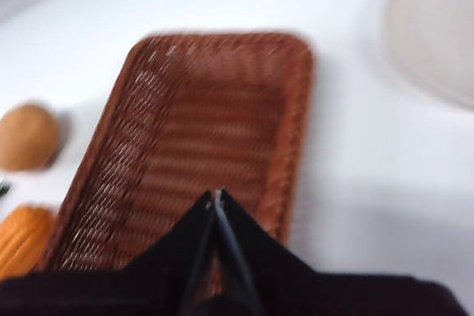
claw tip to the corn distance = 30 centimetres
offset to the white plate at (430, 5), gripper frame = 22 centimetres to the right, 5 centimetres up, 30 centimetres forward
